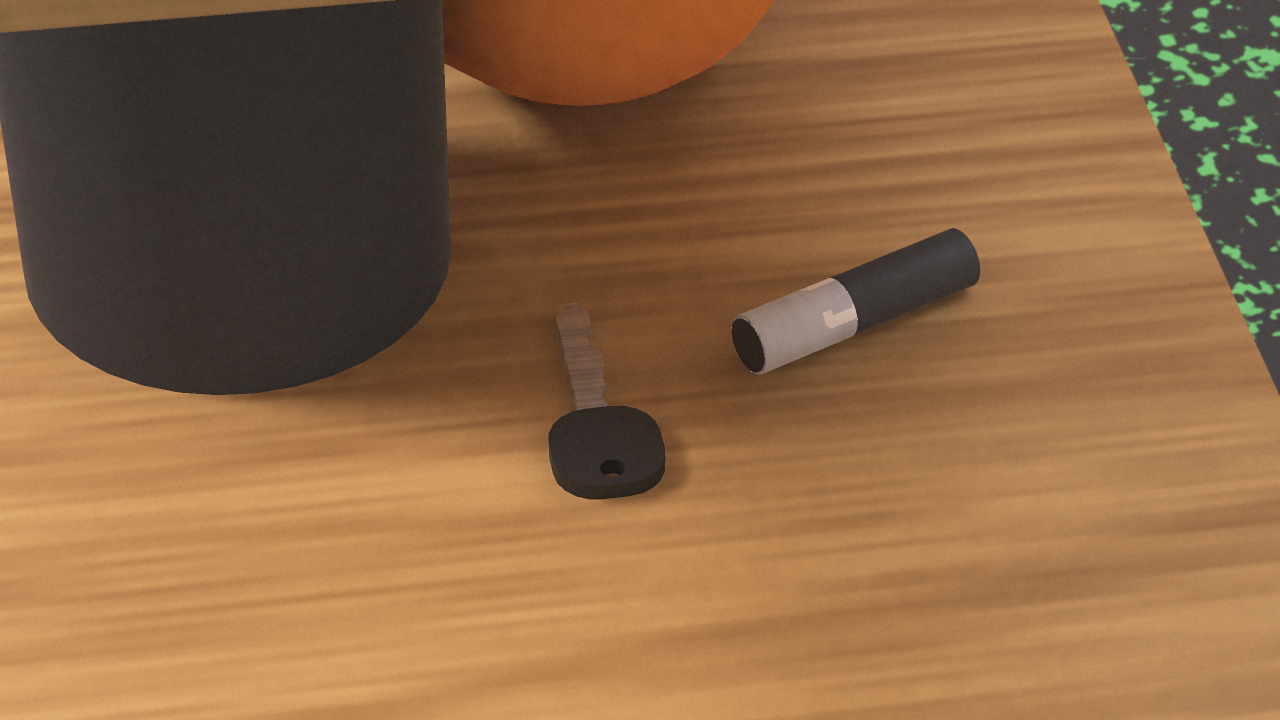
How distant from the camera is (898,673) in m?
0.477

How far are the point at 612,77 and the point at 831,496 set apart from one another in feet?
0.300

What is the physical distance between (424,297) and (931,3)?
0.129 meters

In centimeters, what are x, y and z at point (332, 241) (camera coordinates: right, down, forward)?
(-4.9, -1.9, 50.8)

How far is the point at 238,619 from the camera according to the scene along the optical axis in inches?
19.06

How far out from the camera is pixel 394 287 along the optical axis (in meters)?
0.524

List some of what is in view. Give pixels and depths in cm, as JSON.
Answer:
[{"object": "battery", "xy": [855, 301], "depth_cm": 52.7}]

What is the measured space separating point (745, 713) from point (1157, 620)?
0.066m

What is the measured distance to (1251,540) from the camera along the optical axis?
49.9cm

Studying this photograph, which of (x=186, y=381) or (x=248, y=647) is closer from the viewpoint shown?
(x=248, y=647)

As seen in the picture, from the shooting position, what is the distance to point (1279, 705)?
47.3 cm

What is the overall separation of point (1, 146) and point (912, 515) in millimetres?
182

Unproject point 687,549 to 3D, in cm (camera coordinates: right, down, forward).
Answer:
(0.7, 2.9, 49.6)

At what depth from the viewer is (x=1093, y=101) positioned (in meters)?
0.584

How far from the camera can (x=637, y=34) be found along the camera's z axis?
54.3 cm

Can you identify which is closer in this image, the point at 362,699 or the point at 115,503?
the point at 362,699

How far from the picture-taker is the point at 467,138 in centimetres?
57.3

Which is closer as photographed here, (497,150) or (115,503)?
(115,503)
